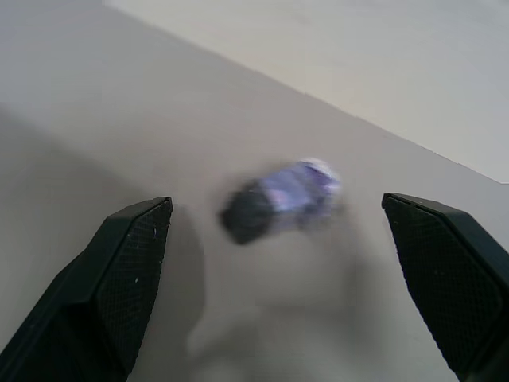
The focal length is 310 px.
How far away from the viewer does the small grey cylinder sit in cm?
10
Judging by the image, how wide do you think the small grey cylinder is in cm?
2
